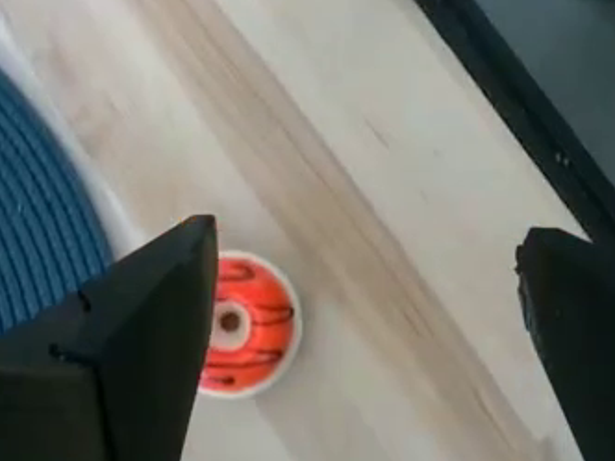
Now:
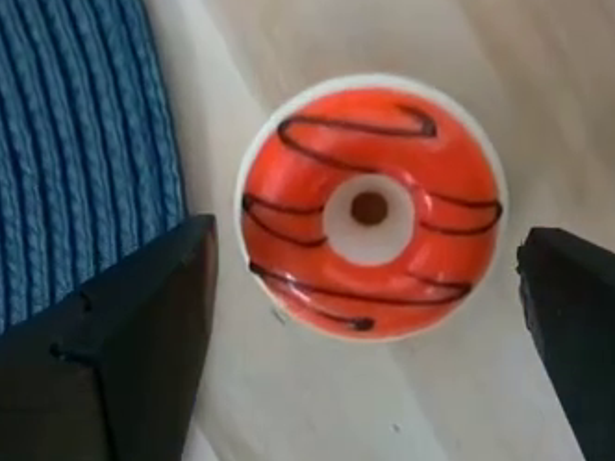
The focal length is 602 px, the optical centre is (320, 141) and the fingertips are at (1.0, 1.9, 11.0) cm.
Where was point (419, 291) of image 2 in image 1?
[256, 358]
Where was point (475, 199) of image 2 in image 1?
[277, 306]
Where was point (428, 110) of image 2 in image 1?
[250, 265]
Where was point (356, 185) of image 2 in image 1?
[221, 309]
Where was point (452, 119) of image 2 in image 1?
[262, 268]
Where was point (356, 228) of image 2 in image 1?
[223, 333]
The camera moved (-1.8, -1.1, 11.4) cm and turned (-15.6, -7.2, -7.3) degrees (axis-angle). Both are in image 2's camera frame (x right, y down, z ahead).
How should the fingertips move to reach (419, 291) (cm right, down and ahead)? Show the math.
In image 1: (256, 358)
Lens distortion: small
Without the rotation = (256, 358) rotated by (15.6, 7.2, 7.3) degrees = (318, 180)
Parallax in y = 180 - 291 = -111 px
Pixels from centre = 180 - 141 = 39 px
Depth = (focal length · move down - pixels from centre · move ahead) / parallax = (602 · (-1.1) - 39 · 11.4) / (-111) = (-662.2 - 444.6) / (-111) = -1106.8 / (-111) = 10.0 cm
Right of the camera = (x - centre x) · depth / focal length = (419 - 320) · 10.0 / 602 = 1.6 cm
Down from the camera = (y - centre y) · depth / focal length = (291 - 141) · 10.0 / 602 = 2.5 cm
Offset = (right, down, depth) - fingertips = (1.6, 2.5, 10.0) - (1.0, 1.9, 11.0) = (0.6, 0.6, -1.0) cm
Would closing now pinch that exact spot? yes
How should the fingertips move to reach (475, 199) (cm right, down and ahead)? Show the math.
In image 1: (277, 306)
Lens distortion: small
Without the rotation = (277, 306) rotated by (15.6, 7.2, 7.3) degrees = (344, 136)
Parallax in x = 344 - 475 = -131 px
Pixels from centre = 344 - 320 = 24 px
Depth = (focal length · move right - pixels from centre · move ahead) / parallax = (602 · (-1.8) - 24 · 11.4) / (-131) = (-1083.6 - 273.6) / (-131) = -1357.2 / (-131) = 10.4 cm
Right of the camera = (x - centre x) · depth / focal length = (475 - 320) · 10.4 / 602 = 2.7 cm
Down from the camera = (y - centre y) · depth / focal length = (199 - 141) · 10.4 / 602 = 1.0 cm
Offset = (right, down, depth) - fingertips = (2.7, 1.0, 10.4) - (1.0, 1.9, 11.0) = (1.7, -0.9, -0.6) cm
Would closing now pinch that exact spot? maybe
